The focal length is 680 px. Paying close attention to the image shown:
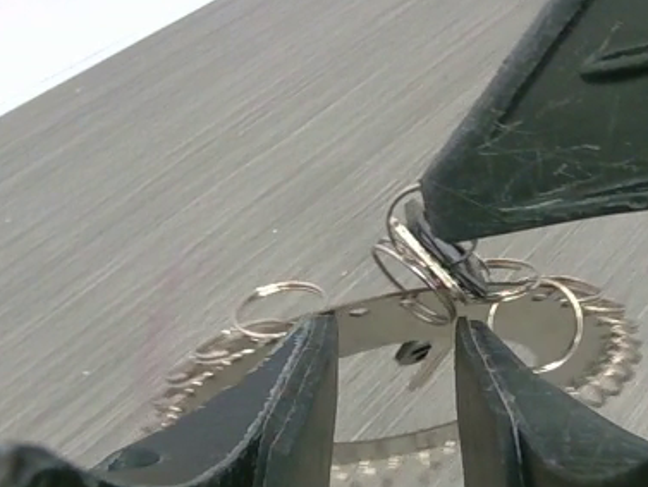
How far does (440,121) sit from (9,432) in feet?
1.222

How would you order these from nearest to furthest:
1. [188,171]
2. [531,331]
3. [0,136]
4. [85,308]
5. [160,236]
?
[531,331], [85,308], [160,236], [188,171], [0,136]

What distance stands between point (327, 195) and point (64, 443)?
23.7cm

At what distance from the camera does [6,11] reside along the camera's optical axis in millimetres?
587

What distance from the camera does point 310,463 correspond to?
99 millimetres

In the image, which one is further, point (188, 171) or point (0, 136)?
point (0, 136)

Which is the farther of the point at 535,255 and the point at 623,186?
the point at 535,255

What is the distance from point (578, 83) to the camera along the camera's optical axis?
10.3 centimetres

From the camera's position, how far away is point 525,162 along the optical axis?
108 mm

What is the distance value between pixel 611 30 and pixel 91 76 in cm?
58.6

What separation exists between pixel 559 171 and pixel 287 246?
1.249 ft

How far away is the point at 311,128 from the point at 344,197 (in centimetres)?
8.0

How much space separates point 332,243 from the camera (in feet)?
1.573

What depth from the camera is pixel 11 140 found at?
578 millimetres

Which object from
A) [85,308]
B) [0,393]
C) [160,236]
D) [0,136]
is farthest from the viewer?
[0,136]

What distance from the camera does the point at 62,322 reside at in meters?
0.462

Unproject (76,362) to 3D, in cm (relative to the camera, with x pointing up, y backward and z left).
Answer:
(-7.4, -44.4, 15.4)

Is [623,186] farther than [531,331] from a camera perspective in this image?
No

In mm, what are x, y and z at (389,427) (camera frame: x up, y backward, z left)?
(-107, -392, -39)

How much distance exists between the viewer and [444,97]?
564mm

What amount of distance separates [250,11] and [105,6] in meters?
0.128

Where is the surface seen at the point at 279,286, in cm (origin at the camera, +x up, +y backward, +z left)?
(-2.8, -45.2, 2.8)

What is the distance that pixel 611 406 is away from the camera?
15.07 inches
